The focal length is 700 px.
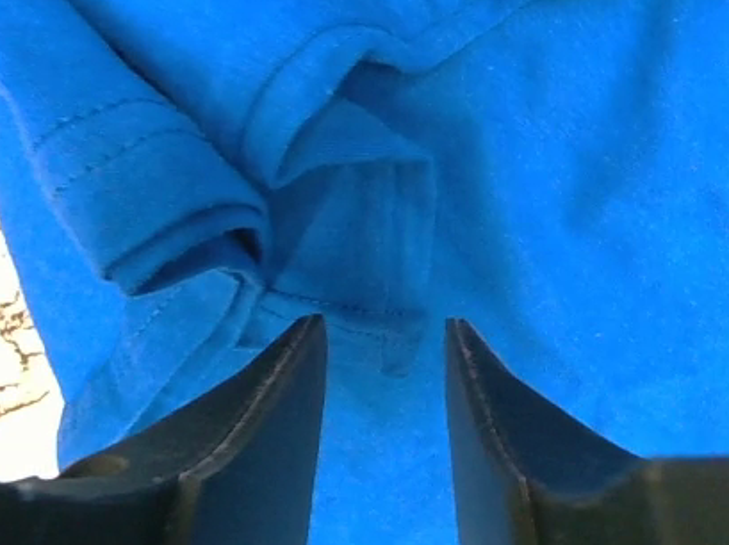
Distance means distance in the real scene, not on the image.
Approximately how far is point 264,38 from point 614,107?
7.6 cm

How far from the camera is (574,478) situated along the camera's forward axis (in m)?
0.068

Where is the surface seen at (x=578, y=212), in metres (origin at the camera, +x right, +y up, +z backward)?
(0.046, 0.013, -0.148)

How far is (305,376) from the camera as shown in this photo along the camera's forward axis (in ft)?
0.400

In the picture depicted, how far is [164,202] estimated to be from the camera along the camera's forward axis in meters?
0.090

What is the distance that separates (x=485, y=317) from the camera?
16.3 centimetres

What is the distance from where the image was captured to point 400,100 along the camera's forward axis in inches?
5.49

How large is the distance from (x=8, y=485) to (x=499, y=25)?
0.389ft

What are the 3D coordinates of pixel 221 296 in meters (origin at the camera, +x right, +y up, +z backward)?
(-0.027, -0.004, -0.135)

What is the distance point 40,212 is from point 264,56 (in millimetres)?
80

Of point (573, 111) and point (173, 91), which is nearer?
point (173, 91)

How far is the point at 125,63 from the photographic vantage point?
0.107m

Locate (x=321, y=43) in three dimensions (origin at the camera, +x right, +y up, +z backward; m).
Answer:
(-0.006, 0.033, -0.099)

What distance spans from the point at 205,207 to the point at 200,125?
1.5cm

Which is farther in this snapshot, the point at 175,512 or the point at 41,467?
the point at 41,467

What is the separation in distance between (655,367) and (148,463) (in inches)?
5.00

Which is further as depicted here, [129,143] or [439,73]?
[439,73]

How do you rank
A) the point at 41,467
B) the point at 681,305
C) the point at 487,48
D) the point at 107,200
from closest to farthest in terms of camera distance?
the point at 107,200
the point at 487,48
the point at 681,305
the point at 41,467

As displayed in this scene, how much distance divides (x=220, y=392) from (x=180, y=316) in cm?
4.4

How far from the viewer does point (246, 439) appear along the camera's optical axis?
0.085 m

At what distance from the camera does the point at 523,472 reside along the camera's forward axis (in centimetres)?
7.0

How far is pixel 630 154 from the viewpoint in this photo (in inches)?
5.56

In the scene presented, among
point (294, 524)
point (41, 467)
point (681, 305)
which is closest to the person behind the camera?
point (294, 524)
